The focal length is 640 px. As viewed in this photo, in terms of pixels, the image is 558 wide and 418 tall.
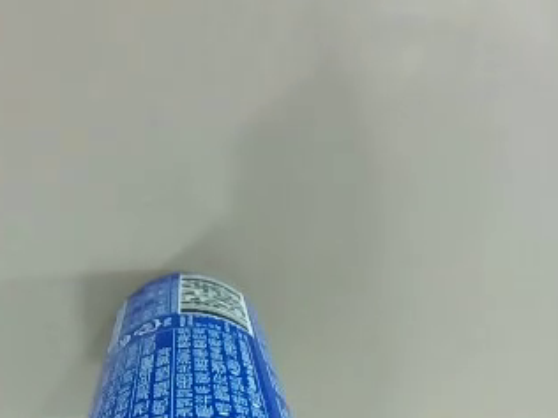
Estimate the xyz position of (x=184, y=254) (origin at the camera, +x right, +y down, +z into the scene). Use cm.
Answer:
(-3.1, 1.5, 20.7)

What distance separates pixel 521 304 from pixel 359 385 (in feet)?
0.225

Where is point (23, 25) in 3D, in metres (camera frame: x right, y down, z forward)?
(-0.078, -0.060, 0.187)

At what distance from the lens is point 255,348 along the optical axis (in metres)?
0.147

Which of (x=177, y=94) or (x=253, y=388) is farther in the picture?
(x=177, y=94)

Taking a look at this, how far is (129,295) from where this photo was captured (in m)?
0.191

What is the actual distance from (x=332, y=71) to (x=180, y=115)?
5.0cm

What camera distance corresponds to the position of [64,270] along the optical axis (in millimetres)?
202

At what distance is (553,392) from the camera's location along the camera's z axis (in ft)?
0.786

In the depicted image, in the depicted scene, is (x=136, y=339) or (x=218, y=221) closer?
(x=136, y=339)

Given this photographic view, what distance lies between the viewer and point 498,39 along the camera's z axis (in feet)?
0.695

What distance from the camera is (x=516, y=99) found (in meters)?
0.216

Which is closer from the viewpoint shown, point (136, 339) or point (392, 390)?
point (136, 339)

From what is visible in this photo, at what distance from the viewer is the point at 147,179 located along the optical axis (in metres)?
0.201

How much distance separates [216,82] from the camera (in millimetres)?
199

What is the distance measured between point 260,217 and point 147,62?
0.061 metres

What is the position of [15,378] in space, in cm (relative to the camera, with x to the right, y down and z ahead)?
(-9.2, 5.9, 20.5)

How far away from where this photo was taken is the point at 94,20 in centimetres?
19.0

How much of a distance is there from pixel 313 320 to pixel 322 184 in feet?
0.152

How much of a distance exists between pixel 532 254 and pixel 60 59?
0.580 ft

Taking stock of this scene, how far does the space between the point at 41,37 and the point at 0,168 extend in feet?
0.145
